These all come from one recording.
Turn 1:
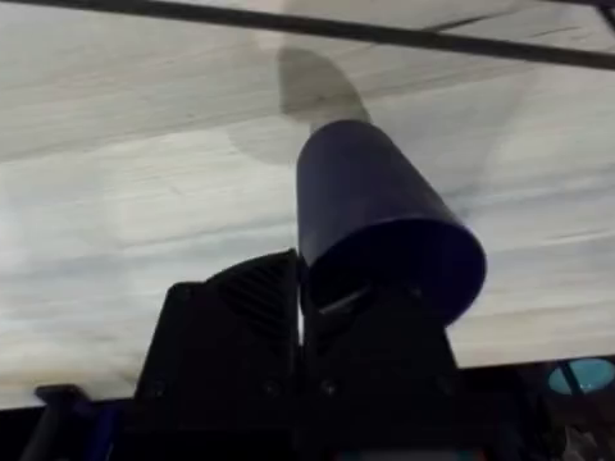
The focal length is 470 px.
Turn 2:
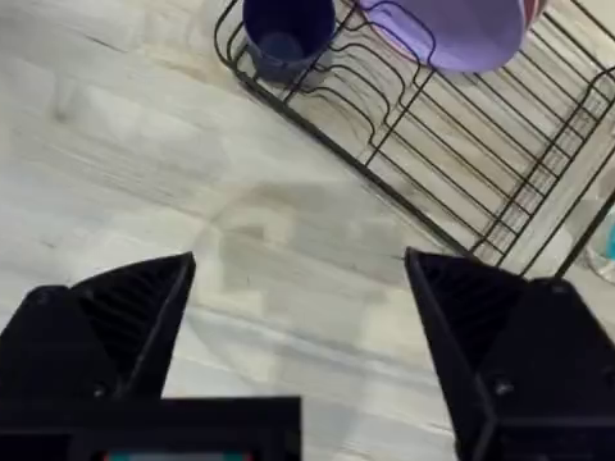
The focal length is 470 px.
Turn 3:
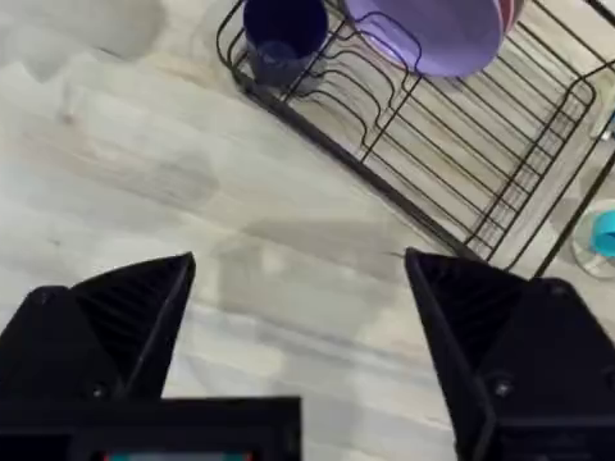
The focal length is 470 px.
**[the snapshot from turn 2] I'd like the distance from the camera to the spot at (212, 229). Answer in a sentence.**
Its depth is about 493 mm.

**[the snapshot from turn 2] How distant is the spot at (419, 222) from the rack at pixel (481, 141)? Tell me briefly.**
About 116 mm apart.

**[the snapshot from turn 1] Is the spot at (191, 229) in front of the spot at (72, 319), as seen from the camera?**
yes

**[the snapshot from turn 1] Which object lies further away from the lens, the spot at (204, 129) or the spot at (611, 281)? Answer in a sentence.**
The spot at (611, 281) lies farther out.

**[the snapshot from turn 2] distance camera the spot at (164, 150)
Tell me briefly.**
Roughly 480 mm.

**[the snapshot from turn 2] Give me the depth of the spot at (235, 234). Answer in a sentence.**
Its depth is about 497 mm.

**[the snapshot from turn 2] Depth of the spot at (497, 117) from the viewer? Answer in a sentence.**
I'd say 539 mm.

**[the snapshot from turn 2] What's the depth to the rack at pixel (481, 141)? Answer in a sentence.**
It's 536 mm away.

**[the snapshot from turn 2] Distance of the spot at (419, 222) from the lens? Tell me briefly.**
Roughly 532 mm from the viewpoint.

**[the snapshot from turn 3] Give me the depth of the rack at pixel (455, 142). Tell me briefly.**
Close to 563 mm.

